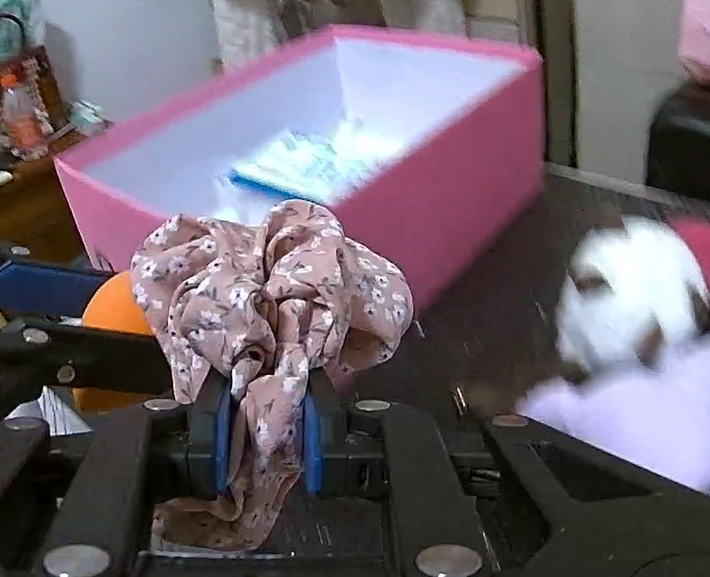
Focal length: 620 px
The segment joining the sponge at column 114, row 306 and the lilac plush at column 659, row 403 has a length of 23 cm.
From the look of it, the pink box at column 441, row 212 is 36 cm from the camera.
In this image, the white panda plush at column 632, row 302 is behind the sponge at column 114, row 306 by roughly 9 cm.
Of the spot at pixel column 439, row 80 and the lilac plush at column 659, row 403, the more remote from the camera is the spot at pixel column 439, row 80.
Measured in 3D, the distance from the pink box at column 441, row 212 to the cluttered wooden cabinet at column 33, row 208 is 100 cm.
